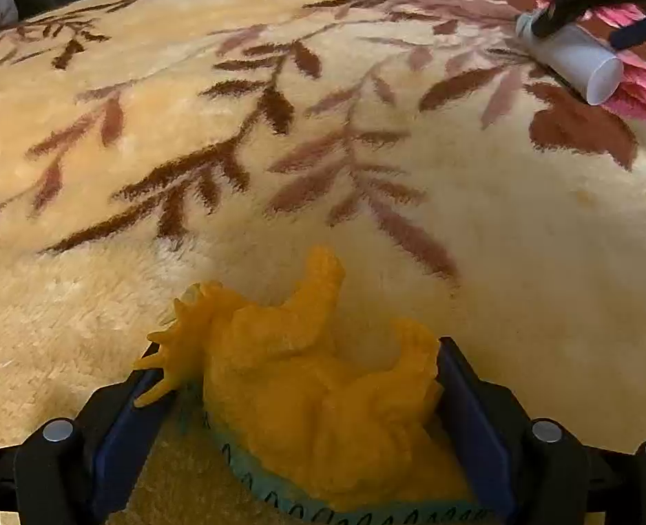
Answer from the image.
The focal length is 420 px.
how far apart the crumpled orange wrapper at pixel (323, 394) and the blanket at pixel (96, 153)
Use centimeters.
19.2 centimeters or so.
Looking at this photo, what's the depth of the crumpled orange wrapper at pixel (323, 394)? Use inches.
3.5 inches.
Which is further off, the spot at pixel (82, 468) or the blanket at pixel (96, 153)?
the blanket at pixel (96, 153)
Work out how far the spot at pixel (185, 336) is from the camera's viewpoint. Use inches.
Somewhere near 3.8 inches.
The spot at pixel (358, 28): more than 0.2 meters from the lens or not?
yes
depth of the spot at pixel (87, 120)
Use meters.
I'd say 0.221 meters.
